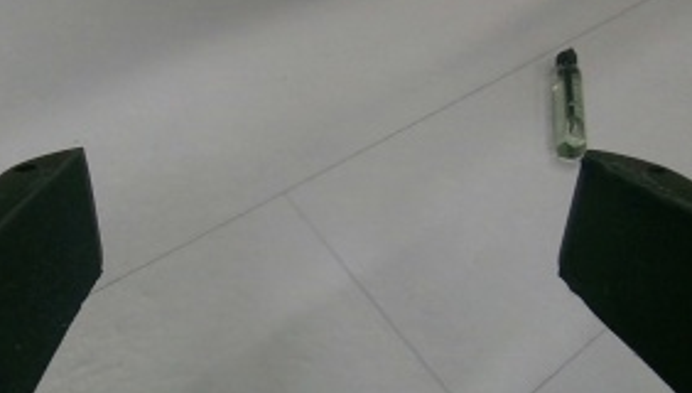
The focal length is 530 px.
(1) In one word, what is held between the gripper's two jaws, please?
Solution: Nothing
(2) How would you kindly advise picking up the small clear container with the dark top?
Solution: Grip its sides gently
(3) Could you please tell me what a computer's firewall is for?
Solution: Blocking unwanted network traffic
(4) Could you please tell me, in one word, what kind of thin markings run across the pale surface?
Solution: Lines
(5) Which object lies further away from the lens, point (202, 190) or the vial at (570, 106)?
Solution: the vial at (570, 106)
